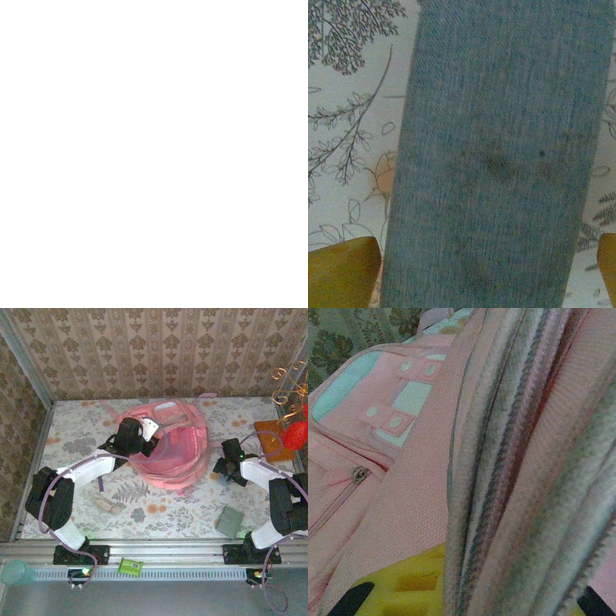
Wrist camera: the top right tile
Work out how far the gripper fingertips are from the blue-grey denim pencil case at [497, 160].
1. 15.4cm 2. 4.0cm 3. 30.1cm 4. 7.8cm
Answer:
2
